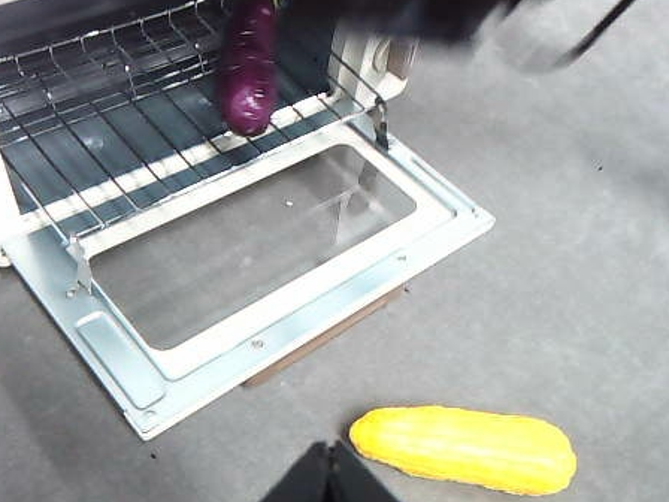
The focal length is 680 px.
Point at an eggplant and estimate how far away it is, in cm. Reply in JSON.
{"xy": [250, 66], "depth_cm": 48.3}
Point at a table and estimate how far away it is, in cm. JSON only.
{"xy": [615, 268], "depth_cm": 54.6}
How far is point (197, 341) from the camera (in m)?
0.40
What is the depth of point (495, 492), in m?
0.42
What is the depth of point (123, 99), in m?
0.54
